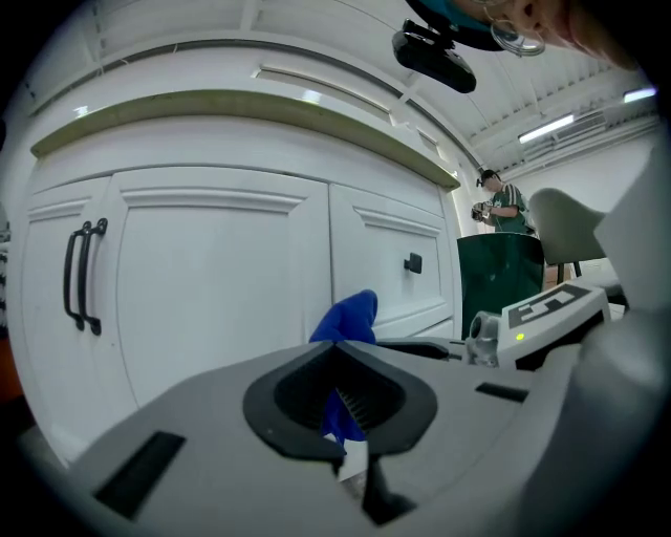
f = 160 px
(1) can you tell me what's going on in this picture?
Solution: a gripper is holding something blue in front of white cabinets, with a person in a green top standing in the background.
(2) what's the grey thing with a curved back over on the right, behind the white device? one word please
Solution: chair
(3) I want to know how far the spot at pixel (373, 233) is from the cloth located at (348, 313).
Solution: 133mm
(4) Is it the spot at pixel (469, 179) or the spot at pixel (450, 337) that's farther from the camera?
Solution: The spot at pixel (469, 179)
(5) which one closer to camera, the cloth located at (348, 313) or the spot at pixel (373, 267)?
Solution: The cloth located at (348, 313)
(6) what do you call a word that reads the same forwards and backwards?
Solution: it's called a palindrome.
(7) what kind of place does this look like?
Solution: an indoor workshop or lab
